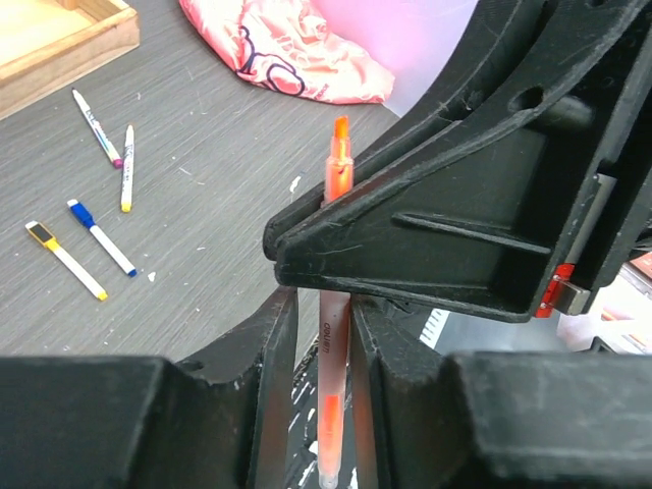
> The orange-cored pen at (333,303) — depth?
about 12.5cm
